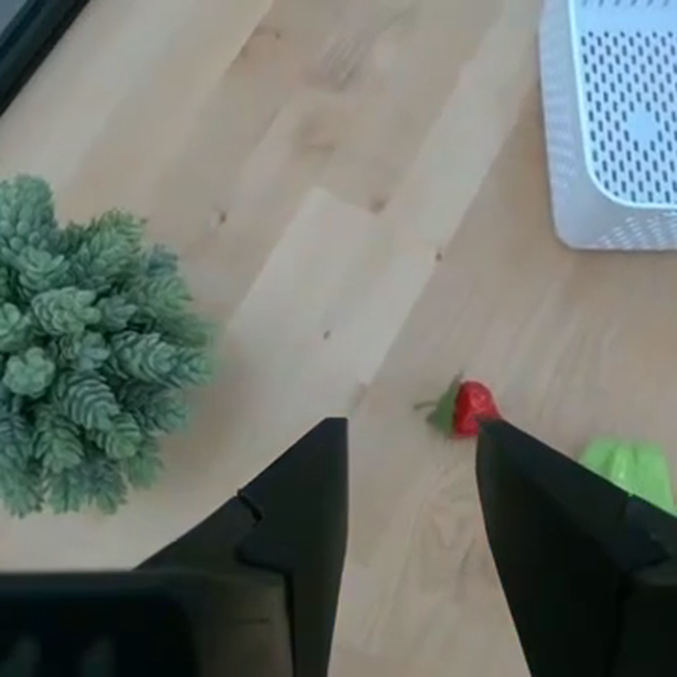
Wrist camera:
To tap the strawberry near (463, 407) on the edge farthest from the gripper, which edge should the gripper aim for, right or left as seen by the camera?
right
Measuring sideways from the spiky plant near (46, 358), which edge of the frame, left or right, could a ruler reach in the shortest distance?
left
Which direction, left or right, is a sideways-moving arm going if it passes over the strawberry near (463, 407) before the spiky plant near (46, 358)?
left
